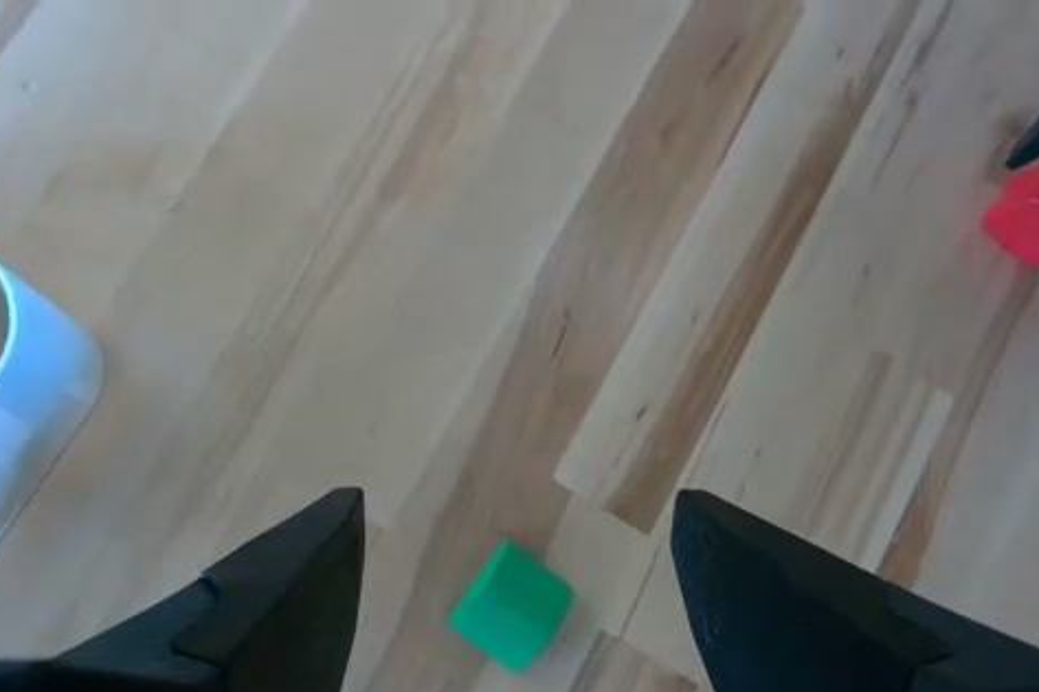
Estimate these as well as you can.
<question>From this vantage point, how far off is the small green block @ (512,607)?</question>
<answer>Maybe 25.3 cm.</answer>
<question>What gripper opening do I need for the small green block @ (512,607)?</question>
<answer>3.4 cm</answer>
